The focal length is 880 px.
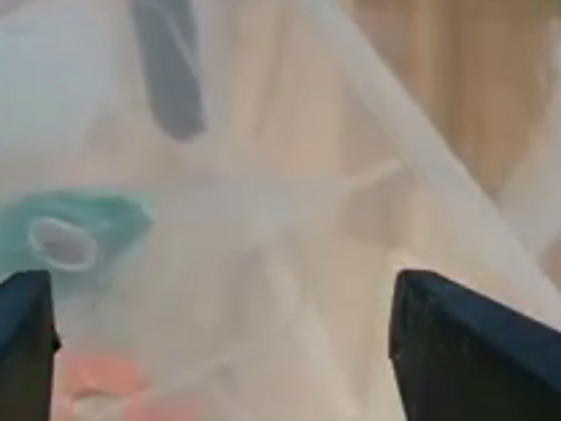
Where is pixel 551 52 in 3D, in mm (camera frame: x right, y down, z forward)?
(170, -102, 595)

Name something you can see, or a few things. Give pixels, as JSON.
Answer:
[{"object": "box", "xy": [141, 209]}]

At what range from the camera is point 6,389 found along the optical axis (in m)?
0.079

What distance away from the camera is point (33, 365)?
90mm

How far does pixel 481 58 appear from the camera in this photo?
0.577 m

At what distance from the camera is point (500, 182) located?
499 millimetres

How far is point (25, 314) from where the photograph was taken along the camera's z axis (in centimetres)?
8.6

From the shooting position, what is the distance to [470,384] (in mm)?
86

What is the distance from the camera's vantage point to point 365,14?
588 mm

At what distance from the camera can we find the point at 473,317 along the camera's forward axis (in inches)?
3.54
